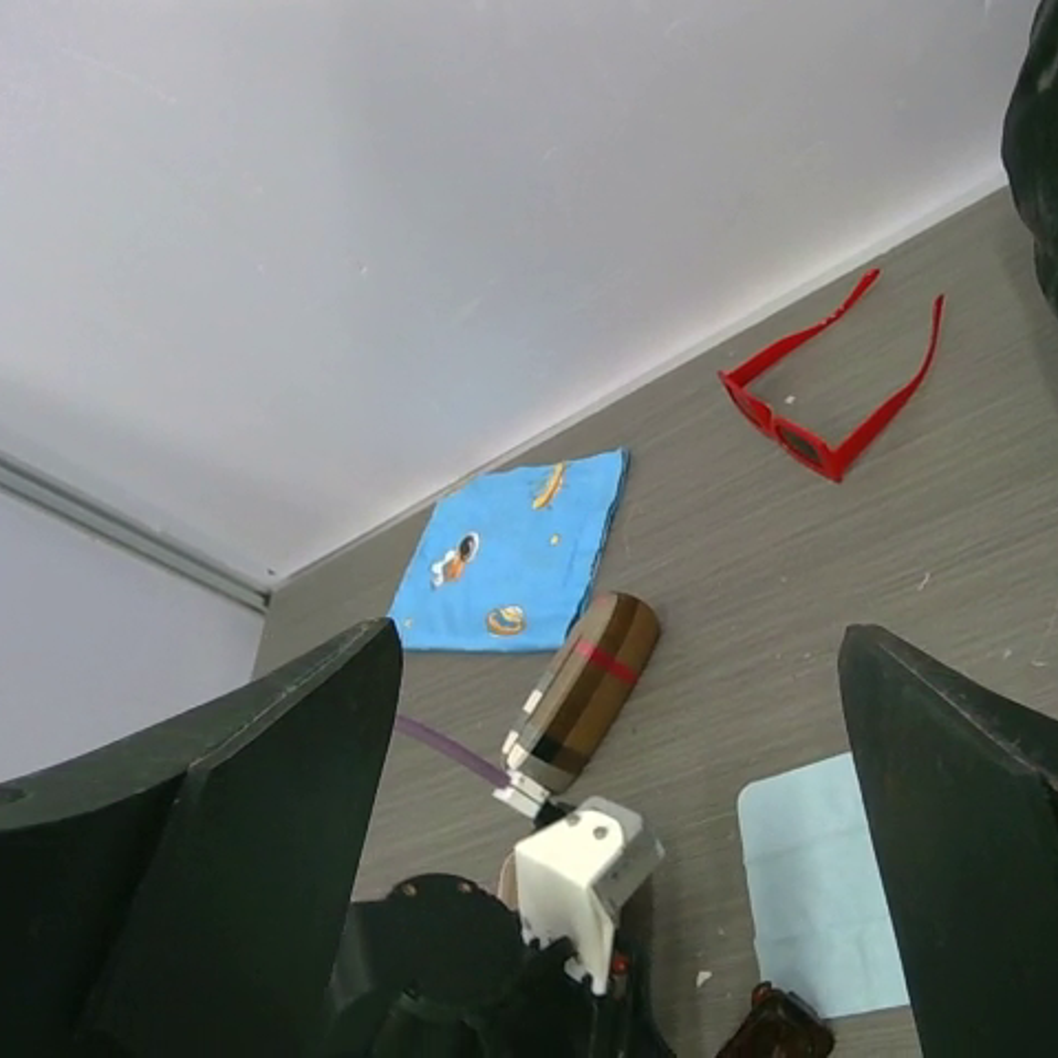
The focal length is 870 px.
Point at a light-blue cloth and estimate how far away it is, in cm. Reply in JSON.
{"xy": [825, 942], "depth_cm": 47.1}
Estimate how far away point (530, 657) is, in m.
0.728
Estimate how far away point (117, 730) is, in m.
0.912
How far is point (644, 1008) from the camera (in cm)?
39.3
